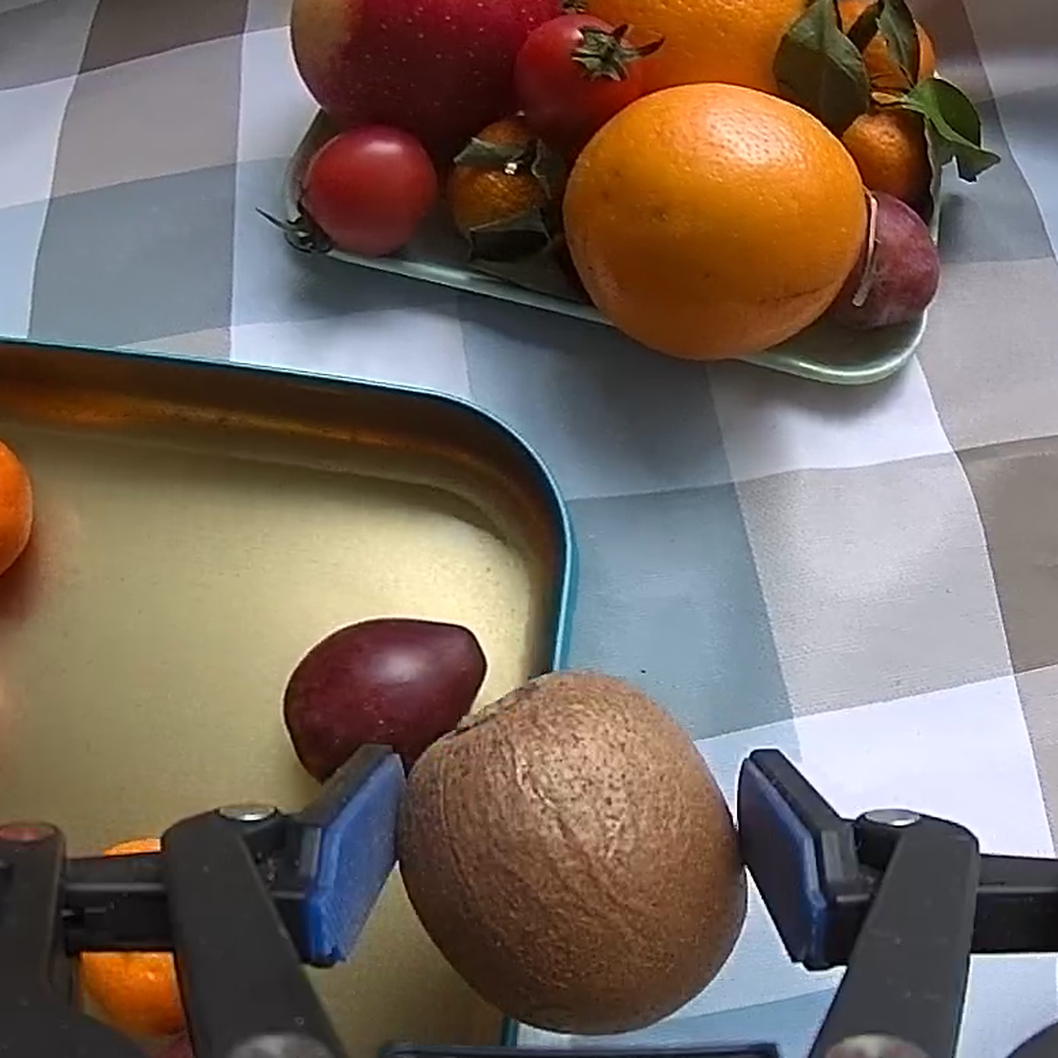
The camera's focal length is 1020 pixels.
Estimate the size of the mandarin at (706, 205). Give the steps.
Actual size ≈ 6.6 cm
Edges: (637, 101), (792, 334)
Size in pixels = sqrt((792 - 637)^2 + (334 - 101)^2) = 280 px
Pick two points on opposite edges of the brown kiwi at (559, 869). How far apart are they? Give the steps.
Actual size ≈ 4.4 cm
Edges: (436, 942), (714, 780)
Size in pixels = sqrt((714 - 436)^2 + (942 - 780)^2) = 322 px
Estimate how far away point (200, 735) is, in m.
0.227
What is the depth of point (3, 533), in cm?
21.8
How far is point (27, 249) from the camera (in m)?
0.275
